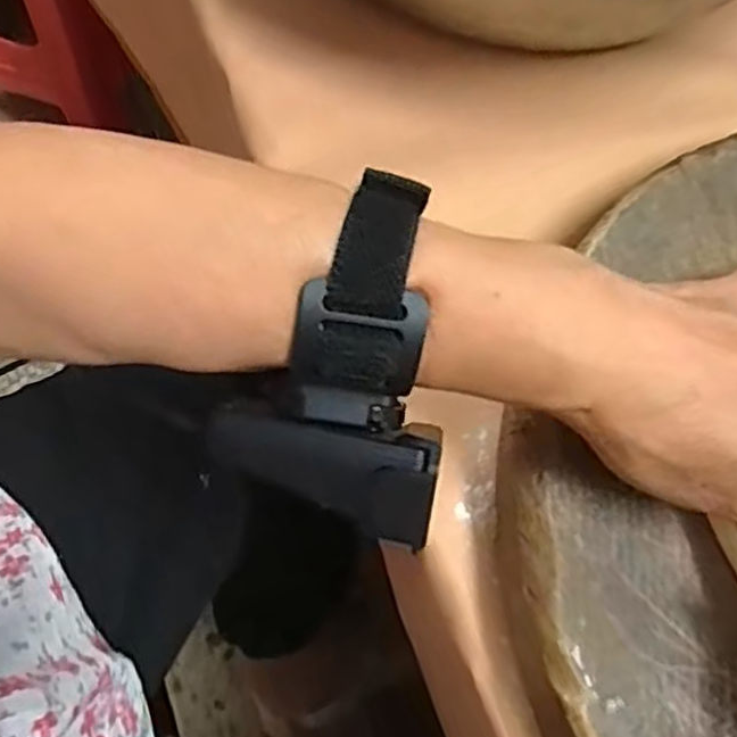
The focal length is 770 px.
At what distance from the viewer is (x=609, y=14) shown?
0.332 metres

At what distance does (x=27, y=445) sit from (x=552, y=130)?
34.5 centimetres

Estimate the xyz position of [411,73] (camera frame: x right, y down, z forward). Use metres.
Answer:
(0.021, -0.148, 0.371)

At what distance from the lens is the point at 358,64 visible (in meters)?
0.376

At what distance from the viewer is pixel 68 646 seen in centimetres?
33.6

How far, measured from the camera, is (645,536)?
277 mm

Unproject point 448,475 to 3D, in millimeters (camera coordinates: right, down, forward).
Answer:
(29, 38, 311)

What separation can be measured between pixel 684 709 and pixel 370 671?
0.532 metres

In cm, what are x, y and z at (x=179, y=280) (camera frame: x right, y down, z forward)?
(-5.1, -2.4, 20.0)

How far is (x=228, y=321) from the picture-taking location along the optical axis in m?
0.211

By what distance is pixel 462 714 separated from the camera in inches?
11.78

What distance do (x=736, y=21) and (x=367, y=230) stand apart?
30.4 cm

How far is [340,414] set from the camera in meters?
0.244

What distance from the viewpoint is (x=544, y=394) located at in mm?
226

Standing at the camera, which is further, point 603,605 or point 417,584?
point 417,584

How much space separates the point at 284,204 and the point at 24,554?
0.233m

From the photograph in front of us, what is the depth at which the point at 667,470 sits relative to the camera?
23.5cm

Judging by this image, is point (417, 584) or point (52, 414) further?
point (52, 414)

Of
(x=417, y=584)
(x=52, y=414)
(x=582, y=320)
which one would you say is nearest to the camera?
(x=582, y=320)

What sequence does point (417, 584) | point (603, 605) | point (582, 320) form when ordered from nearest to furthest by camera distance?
point (582, 320)
point (603, 605)
point (417, 584)

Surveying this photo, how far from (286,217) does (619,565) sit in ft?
0.518
